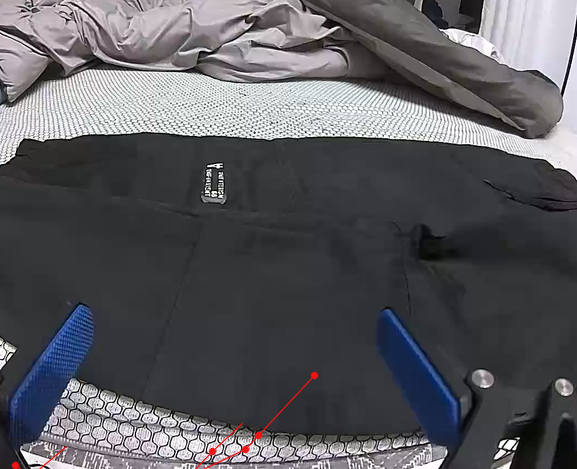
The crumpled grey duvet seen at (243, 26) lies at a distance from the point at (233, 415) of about 71 cm.
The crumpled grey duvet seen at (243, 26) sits 62 cm from the camera.
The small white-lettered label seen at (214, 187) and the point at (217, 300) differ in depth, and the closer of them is the point at (217, 300).
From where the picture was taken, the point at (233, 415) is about 16 cm away.
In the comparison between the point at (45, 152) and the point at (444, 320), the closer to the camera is the point at (444, 320).
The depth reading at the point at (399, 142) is 47 cm.
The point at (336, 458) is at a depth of 15 cm.
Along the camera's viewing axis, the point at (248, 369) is 18 cm out.
